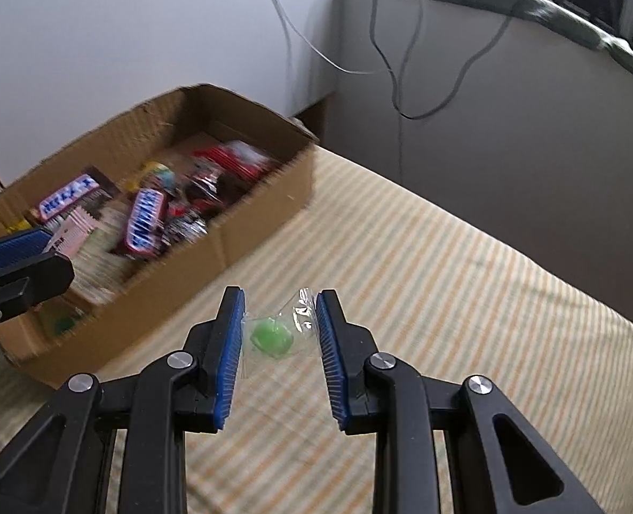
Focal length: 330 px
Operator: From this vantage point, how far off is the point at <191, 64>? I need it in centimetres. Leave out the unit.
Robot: 34
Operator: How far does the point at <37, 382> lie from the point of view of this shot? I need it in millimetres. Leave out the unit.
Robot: 160
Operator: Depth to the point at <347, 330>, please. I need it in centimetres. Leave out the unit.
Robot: 10
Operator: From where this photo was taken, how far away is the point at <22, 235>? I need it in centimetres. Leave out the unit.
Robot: 10
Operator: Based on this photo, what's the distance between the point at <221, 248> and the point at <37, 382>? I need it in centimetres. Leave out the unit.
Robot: 18
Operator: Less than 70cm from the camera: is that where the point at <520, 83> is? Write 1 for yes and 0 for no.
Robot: 1
